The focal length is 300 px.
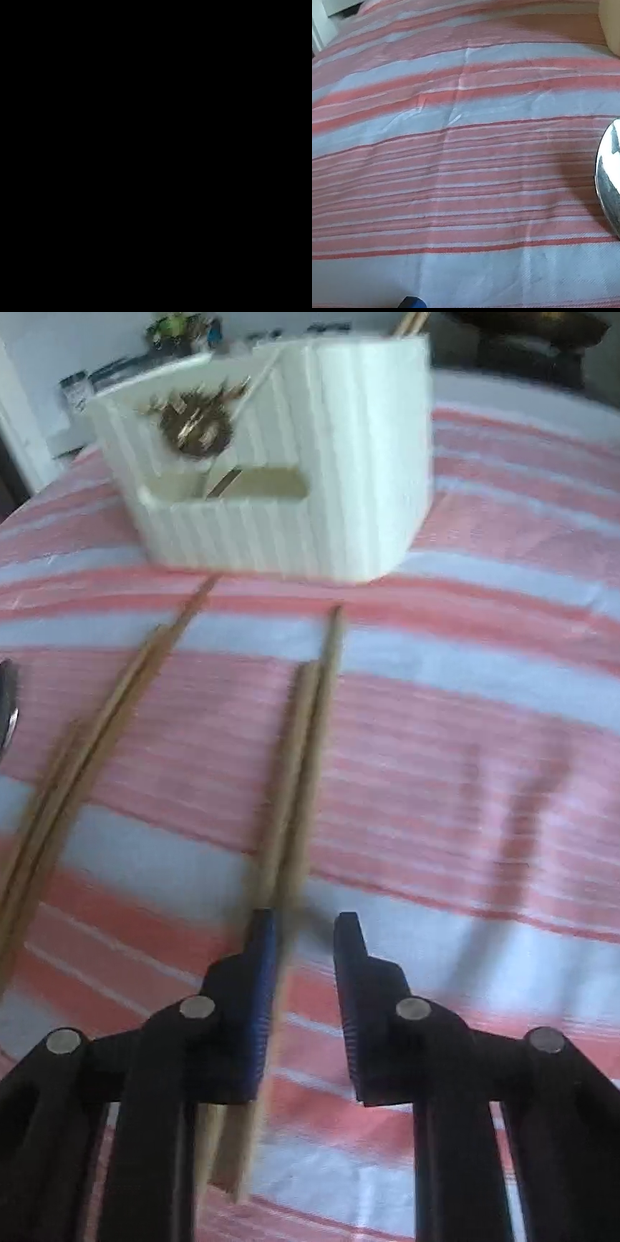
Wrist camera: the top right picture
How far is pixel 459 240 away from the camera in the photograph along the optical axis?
0.426ft

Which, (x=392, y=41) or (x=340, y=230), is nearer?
(x=340, y=230)

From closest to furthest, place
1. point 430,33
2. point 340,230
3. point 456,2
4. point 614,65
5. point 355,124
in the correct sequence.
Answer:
point 340,230 < point 614,65 < point 355,124 < point 430,33 < point 456,2

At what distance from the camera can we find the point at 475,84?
8.48 inches

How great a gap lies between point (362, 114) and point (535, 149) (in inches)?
5.76

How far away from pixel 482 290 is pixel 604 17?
25.4 cm

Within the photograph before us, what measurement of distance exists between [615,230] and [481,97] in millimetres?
127

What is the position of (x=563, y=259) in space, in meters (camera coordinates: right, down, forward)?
(0.039, 0.042, 0.110)

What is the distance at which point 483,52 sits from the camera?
25.2 cm

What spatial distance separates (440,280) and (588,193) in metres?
0.078

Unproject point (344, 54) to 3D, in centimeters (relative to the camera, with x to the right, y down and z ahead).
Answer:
(-16.9, -13.7, 36.4)

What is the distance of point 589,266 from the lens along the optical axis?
10.5cm

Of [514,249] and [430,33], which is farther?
[430,33]

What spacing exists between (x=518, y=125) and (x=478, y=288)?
0.097 metres

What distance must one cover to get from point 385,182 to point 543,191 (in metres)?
0.090

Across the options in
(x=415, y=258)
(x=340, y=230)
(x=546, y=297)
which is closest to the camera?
(x=546, y=297)

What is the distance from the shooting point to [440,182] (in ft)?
0.515

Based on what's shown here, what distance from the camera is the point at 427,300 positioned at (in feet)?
0.373

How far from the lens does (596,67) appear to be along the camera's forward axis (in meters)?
0.203

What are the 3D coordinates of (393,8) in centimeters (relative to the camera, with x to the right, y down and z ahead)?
(-14.1, -25.5, 47.3)

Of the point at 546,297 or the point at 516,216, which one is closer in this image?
the point at 546,297

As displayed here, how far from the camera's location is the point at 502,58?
0.237 meters

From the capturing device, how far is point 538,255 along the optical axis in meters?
0.115
